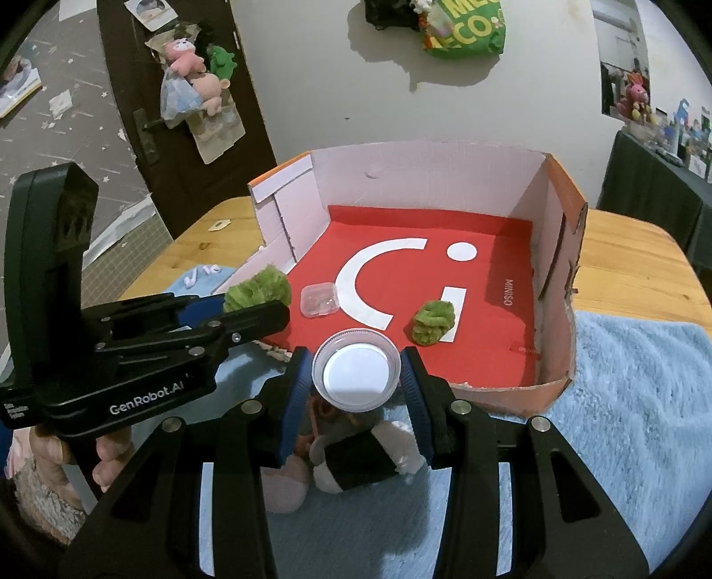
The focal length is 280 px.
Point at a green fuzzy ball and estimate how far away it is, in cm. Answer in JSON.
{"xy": [434, 320], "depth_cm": 18.5}
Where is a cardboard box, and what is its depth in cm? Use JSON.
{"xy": [505, 184], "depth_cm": 23.8}
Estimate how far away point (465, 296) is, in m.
0.230
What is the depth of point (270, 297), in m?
0.155
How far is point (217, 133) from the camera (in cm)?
108.0
